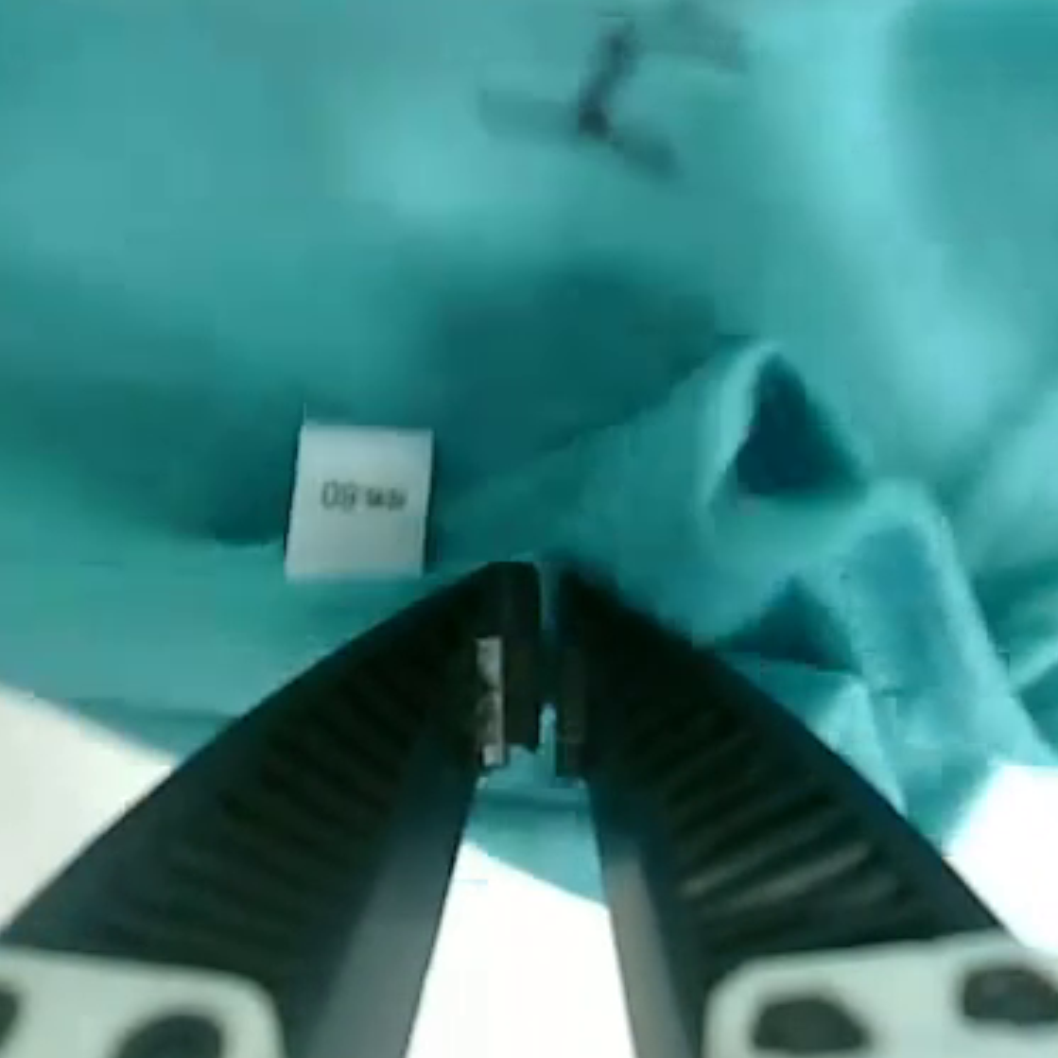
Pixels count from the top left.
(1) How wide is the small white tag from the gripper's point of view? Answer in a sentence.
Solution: Side to side, the width of the small white tag is about 0.015 meters.
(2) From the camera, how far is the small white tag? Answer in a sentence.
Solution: The distance between the lens and the small white tag is 0.140 meters.
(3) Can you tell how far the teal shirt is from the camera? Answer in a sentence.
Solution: The distance from the camera to the teal shirt comes out to 0.131 meters.
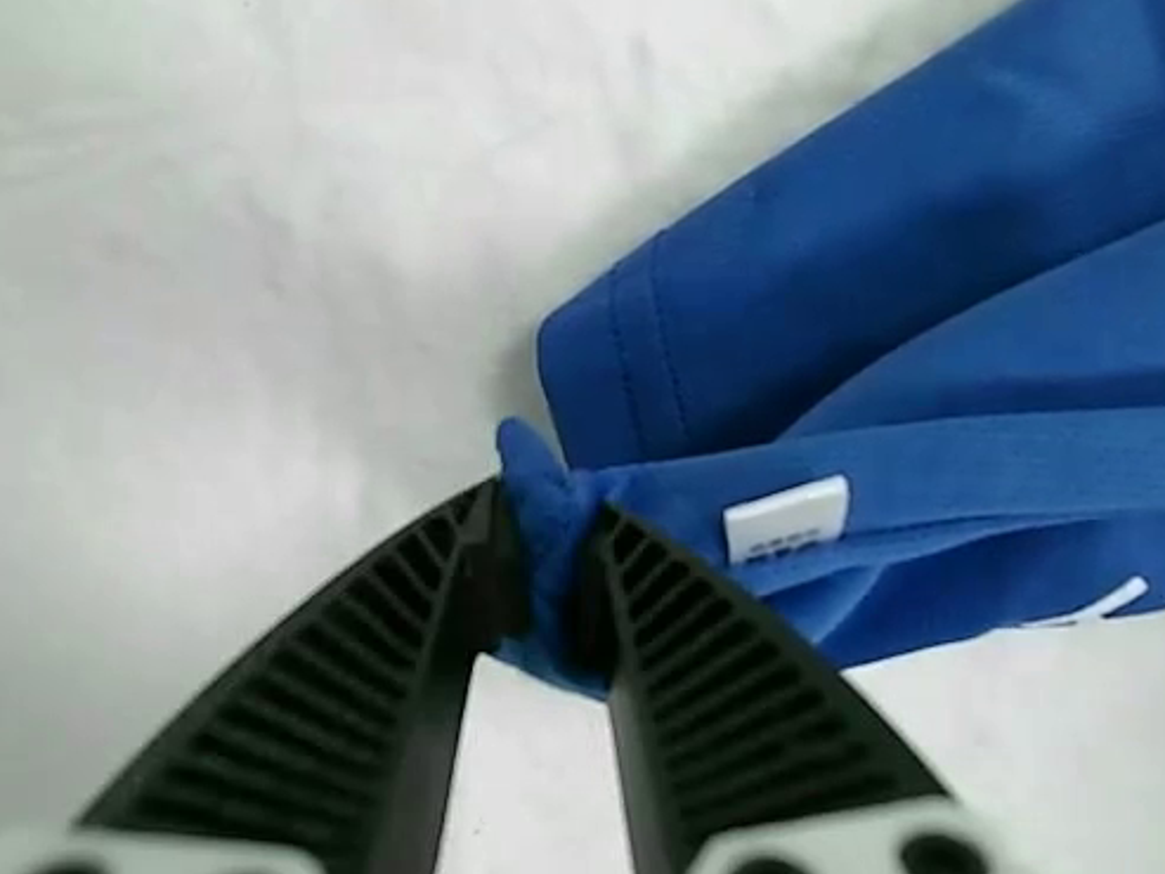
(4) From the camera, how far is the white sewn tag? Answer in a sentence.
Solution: The distance between the lens and the white sewn tag is 0.141 meters.
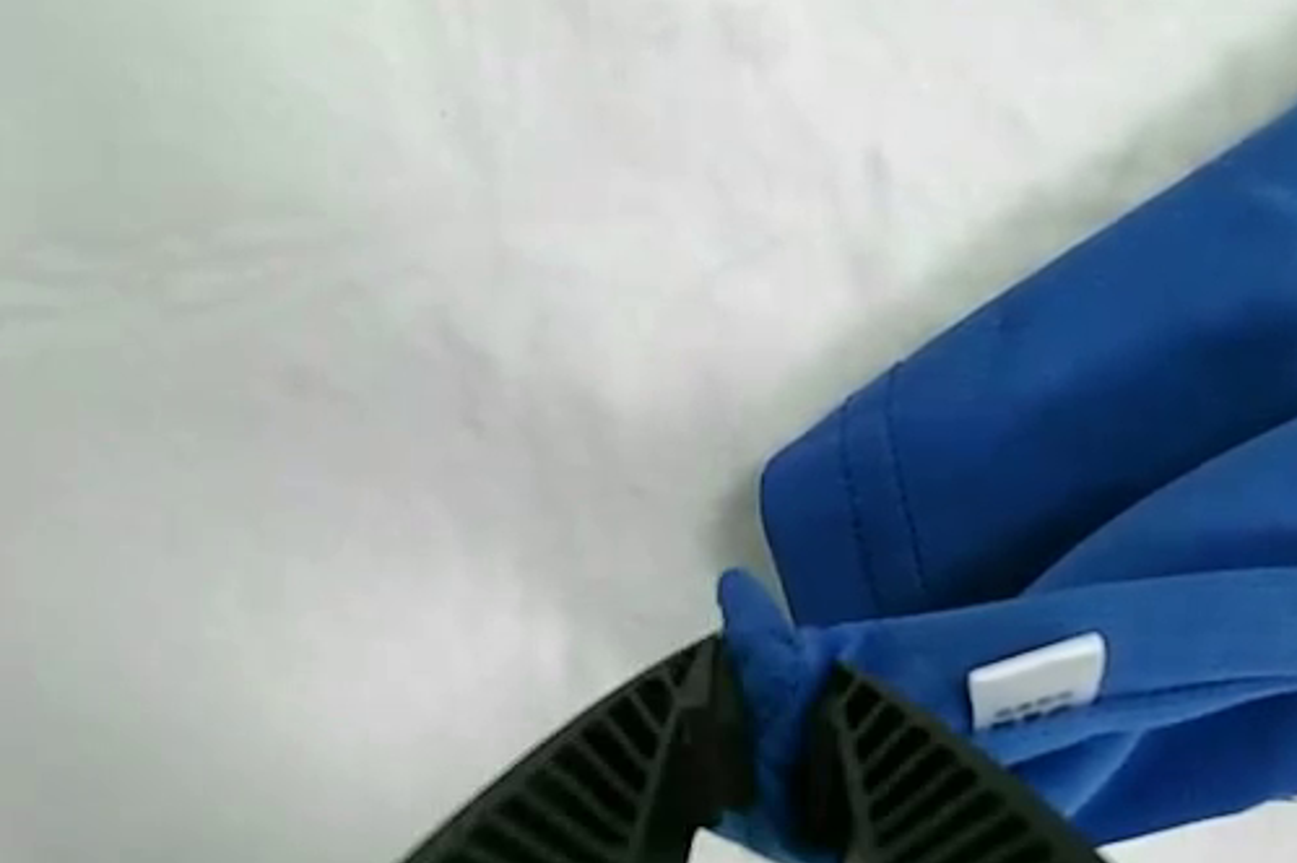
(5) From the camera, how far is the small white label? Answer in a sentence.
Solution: The distance between the lens and the small white label is 0.140 meters.
